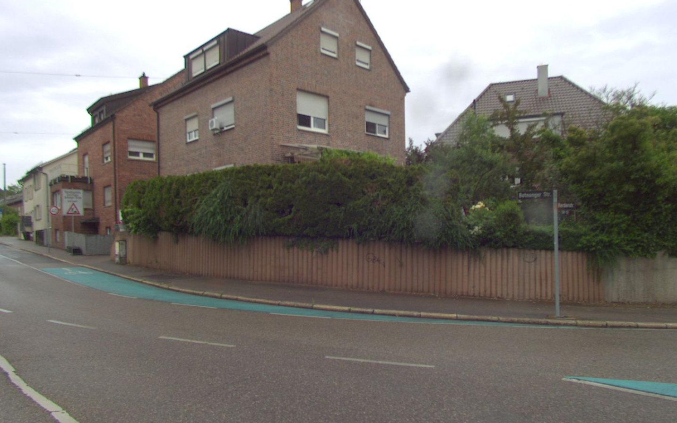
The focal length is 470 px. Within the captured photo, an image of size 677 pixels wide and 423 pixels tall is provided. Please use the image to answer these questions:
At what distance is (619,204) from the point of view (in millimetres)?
14227

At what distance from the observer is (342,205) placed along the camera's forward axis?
50.8 ft

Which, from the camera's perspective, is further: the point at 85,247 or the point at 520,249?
the point at 85,247

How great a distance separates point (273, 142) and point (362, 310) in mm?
9637

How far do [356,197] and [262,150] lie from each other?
19.6 feet

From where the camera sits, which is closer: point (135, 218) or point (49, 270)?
point (135, 218)

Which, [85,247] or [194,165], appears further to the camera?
[85,247]

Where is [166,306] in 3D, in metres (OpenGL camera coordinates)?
(-4.26, -2.29, -11.62)

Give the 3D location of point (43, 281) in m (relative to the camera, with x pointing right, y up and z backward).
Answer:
(-10.53, -2.45, -16.80)

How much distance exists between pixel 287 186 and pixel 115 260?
1320 centimetres

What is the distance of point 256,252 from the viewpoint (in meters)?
16.5

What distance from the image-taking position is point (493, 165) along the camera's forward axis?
16.1 meters

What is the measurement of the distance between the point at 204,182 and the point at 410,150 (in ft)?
39.9

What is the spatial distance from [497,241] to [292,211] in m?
6.57

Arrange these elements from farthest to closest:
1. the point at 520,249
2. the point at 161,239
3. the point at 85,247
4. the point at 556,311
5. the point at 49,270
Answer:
the point at 85,247 → the point at 49,270 → the point at 161,239 → the point at 520,249 → the point at 556,311

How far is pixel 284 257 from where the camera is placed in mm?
16055

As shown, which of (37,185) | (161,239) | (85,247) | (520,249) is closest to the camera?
(520,249)

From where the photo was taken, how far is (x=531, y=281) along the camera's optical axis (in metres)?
14.6

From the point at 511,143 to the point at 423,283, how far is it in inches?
499

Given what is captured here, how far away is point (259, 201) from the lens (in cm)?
1597

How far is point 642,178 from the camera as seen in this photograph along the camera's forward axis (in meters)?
13.8

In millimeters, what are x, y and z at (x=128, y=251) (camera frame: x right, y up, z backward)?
(-10176, -1900, -22826)

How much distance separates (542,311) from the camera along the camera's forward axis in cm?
1201
